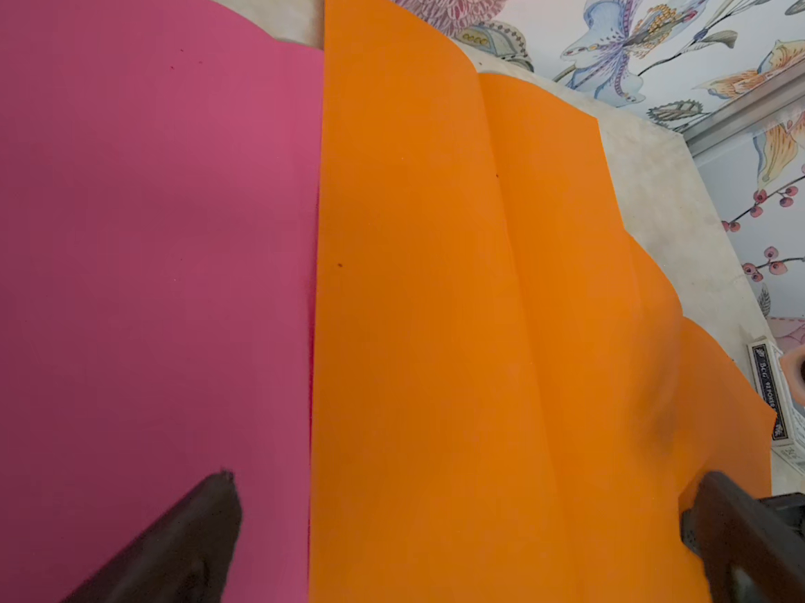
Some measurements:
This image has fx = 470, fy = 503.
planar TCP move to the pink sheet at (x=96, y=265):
Left 93 millimetres, up 30 millimetres
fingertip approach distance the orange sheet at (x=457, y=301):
100 millimetres
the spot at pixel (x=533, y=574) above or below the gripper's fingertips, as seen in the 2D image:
Below
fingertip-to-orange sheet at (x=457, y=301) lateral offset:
Left 4 millimetres
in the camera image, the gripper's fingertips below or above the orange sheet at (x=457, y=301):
Below
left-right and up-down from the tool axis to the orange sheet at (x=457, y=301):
Left 4 millimetres, down 22 millimetres
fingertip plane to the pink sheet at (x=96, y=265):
39 millimetres
